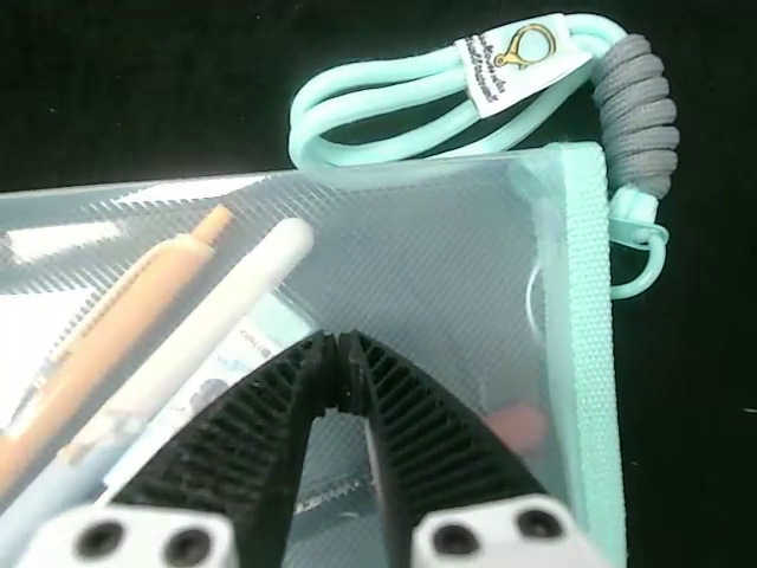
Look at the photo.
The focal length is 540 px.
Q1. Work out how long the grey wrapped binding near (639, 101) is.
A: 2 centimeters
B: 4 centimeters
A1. B

